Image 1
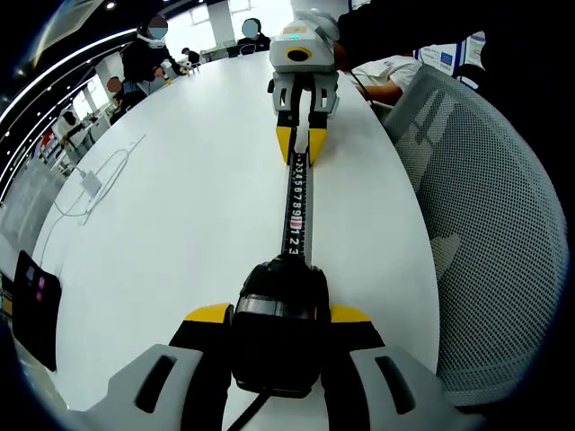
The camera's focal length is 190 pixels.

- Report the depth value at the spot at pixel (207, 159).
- roughly 27.4 centimetres
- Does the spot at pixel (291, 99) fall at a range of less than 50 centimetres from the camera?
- yes
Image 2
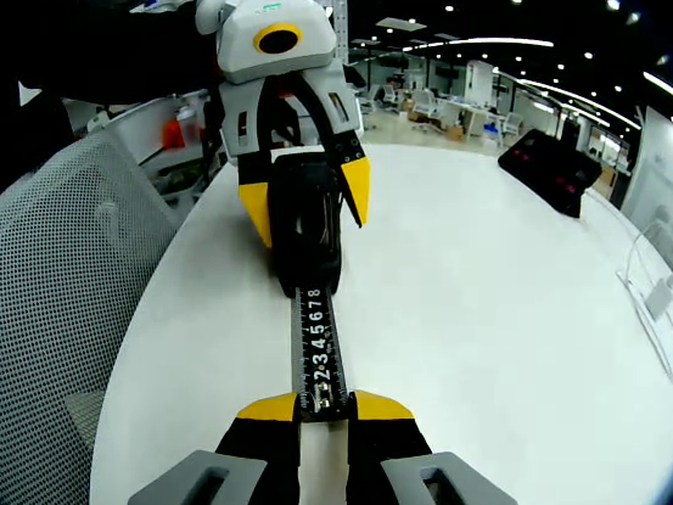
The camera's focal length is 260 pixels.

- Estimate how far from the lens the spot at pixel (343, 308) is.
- roughly 17.0 centimetres
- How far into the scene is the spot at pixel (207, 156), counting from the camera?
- roughly 99.0 centimetres
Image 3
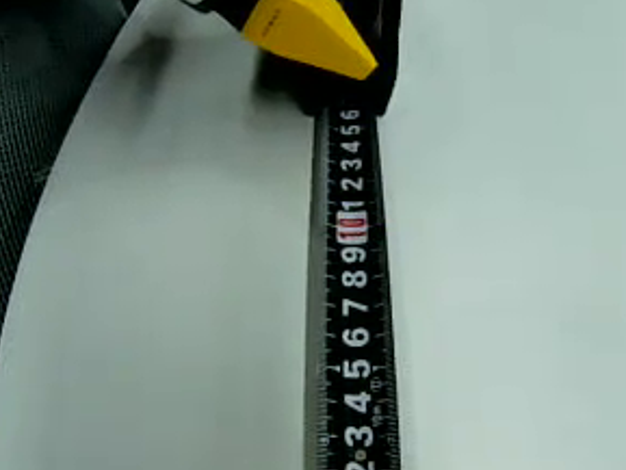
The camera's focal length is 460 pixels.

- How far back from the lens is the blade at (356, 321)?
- roughly 13.2 centimetres
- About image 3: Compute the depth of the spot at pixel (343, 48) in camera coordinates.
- roughly 16.7 centimetres
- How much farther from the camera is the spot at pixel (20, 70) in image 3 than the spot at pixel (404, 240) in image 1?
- 5.0 centimetres
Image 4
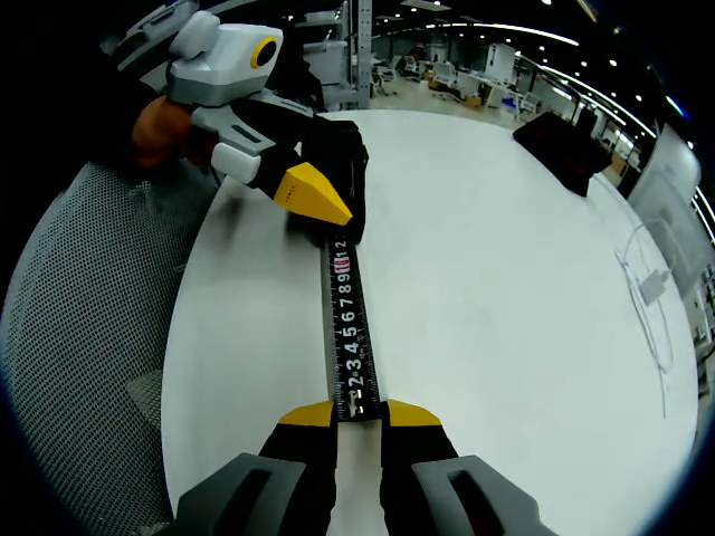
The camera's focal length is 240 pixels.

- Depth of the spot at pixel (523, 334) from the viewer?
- roughly 14.9 centimetres
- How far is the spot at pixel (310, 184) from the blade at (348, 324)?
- roughly 8.6 centimetres
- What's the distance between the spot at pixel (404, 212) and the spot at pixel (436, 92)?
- roughly 406.1 centimetres
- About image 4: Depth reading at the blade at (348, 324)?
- roughly 12.5 centimetres
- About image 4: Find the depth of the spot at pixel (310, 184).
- roughly 13.4 centimetres
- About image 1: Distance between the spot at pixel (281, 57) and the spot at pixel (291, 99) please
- roughly 6.2 centimetres
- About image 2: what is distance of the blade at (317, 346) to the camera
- roughly 13.7 centimetres
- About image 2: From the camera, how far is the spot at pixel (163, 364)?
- roughly 12.6 centimetres
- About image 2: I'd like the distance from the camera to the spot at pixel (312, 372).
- roughly 12.2 centimetres
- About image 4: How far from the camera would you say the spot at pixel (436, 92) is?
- roughly 270.0 centimetres
